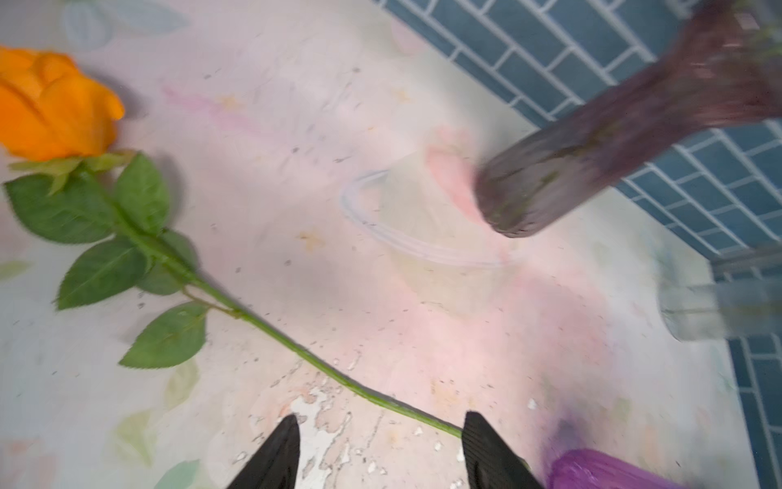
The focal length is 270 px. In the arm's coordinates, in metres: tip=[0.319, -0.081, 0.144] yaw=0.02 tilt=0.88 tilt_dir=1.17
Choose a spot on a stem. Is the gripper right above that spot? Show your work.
Stem: at (150, 245)
Spot straight below the gripper: (304, 382)
Error right in the picture ~ -0.112 m
Error up in the picture ~ 0.088 m
Picture right, in the arm's axes = (cos(yaw), sin(yaw)) = (cos(0.02), sin(0.02)) = (1.000, 0.020)
Picture up, in the arm's axes = (-sin(yaw), cos(yaw)) = (-0.020, 1.000)
Move = error right * picture right + error up * picture up = -0.112 * (1.000, 0.020) + 0.088 * (-0.020, 1.000) = (-0.114, 0.086) m
Target = tip + move = (0.319, -0.081) + (-0.114, 0.086) = (0.205, 0.005) m
Length of the move = sqrt((-0.114)**2 + 0.086**2) = 0.143 m
Lined up (within 0.02 m)? 0.143 >= 0.02, so no
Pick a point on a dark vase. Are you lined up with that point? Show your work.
Dark vase: at (525, 172)
Spot straight below the gripper: (304, 382)
Error right in the picture ~ 0.200 m
Error up in the picture ~ 0.189 m
Picture right, in the arm's axes = (cos(yaw), sin(yaw)) = (cos(0.02), sin(0.02)) = (1.000, 0.020)
Picture up, in the arm's axes = (-sin(yaw), cos(yaw)) = (-0.020, 1.000)
Move = error right * picture right + error up * picture up = 0.200 * (1.000, 0.020) + 0.189 * (-0.020, 1.000) = (0.196, 0.193) m
Target = tip + move = (0.319, -0.081) + (0.196, 0.193) = (0.515, 0.112) m
Length of the move = sqrt(0.196**2 + 0.193**2) = 0.275 m
Lined up (within 0.02 m)? 0.275 >= 0.02, so no
